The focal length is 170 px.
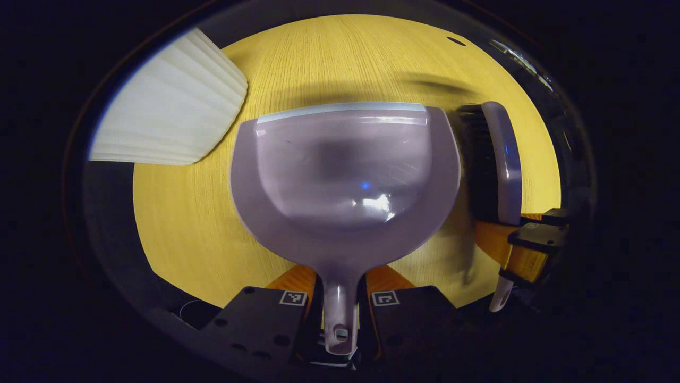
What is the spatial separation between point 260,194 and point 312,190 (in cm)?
4.7

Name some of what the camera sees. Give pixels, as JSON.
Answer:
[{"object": "desk", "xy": [186, 234]}]

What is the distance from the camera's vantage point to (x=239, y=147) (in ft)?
0.421

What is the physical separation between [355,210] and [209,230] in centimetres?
17.4

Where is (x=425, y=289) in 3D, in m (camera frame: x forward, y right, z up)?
(0.070, 0.047, -0.059)

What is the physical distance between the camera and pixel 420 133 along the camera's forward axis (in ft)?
0.421

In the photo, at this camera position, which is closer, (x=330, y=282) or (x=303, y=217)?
(x=330, y=282)

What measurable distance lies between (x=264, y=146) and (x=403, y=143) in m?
0.124

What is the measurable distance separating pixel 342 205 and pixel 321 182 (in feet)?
0.093

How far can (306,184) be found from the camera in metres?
0.142

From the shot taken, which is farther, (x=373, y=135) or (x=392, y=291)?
(x=373, y=135)

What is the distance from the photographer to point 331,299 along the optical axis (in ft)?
0.314

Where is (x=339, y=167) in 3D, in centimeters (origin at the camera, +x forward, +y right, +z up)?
(13.9, 0.0, 2.5)

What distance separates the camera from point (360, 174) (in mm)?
139

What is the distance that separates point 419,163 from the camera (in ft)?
0.434

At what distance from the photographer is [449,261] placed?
0.453 feet

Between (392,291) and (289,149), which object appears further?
(289,149)

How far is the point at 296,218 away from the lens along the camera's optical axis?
141 mm
